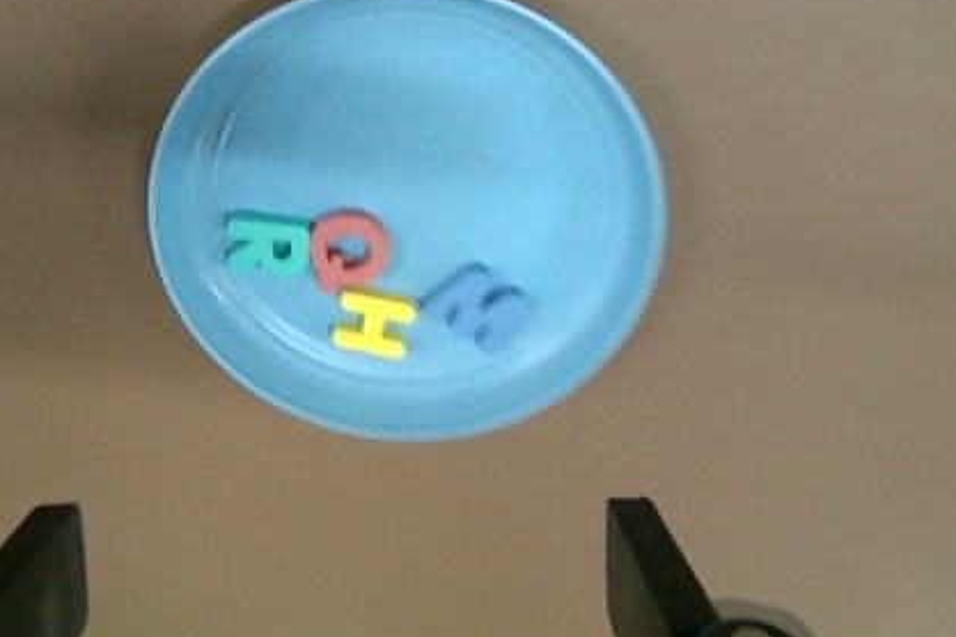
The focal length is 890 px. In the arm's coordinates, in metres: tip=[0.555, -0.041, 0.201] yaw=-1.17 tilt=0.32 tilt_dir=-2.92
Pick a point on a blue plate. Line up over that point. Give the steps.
Blue plate: at (425, 106)
Going straight down, the gripper lands at: (402, 129)
Gap right in the image ≈ 0.008 m
Gap up in the image ≈ 0.009 m
Image right, in the arm's axes = (cos(yaw), sin(yaw)) = (cos(-1.17), sin(-1.17)) = (0.390, -0.921)
Image up, in the arm's axes = (-sin(yaw), cos(yaw)) = (0.921, 0.390)
Move = gap right * image right + gap up * image up = 0.008 * (0.390, -0.921) + 0.009 * (0.921, 0.390) = (0.011, -0.004) m
Goal = tip + move = (0.555, -0.041) + (0.011, -0.004) = (0.566, -0.045) m
Length of the move = sqrt(0.011^2 + (-0.004)^2) = 0.012 m
Lined up to begin with (within 0.02 m)? 0.012 < 0.02, so yes
